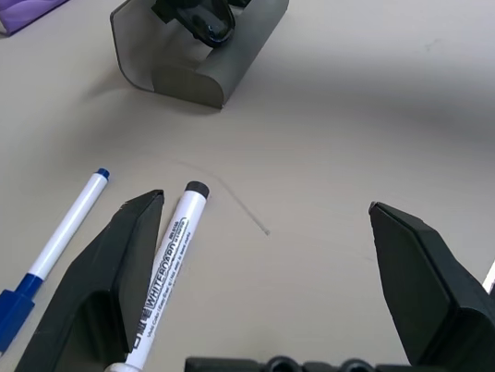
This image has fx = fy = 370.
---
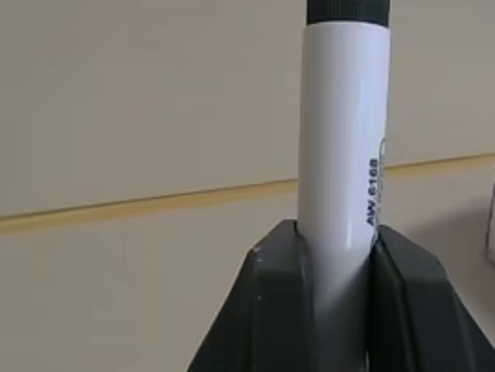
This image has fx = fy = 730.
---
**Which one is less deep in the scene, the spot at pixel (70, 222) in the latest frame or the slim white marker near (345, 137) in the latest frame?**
the slim white marker near (345, 137) in the latest frame

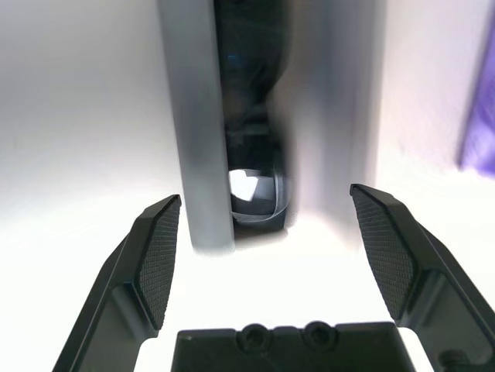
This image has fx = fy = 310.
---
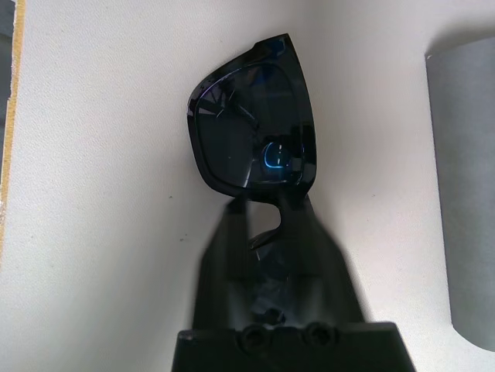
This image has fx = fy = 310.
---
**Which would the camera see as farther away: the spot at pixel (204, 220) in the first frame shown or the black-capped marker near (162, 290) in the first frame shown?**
the spot at pixel (204, 220) in the first frame shown

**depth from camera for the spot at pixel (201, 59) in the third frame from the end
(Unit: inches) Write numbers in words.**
twenty-seven inches

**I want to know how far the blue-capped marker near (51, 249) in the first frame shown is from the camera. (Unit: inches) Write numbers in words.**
eight inches

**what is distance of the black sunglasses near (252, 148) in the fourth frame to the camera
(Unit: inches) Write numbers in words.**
five inches

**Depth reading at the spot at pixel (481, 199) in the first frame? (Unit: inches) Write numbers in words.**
nine inches

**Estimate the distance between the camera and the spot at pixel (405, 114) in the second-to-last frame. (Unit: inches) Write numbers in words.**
eight inches

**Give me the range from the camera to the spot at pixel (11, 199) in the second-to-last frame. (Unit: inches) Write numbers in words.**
six inches

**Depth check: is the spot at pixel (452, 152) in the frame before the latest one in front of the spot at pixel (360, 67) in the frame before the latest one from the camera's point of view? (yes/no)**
no

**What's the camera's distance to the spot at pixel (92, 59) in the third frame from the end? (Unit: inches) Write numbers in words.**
twenty-eight inches

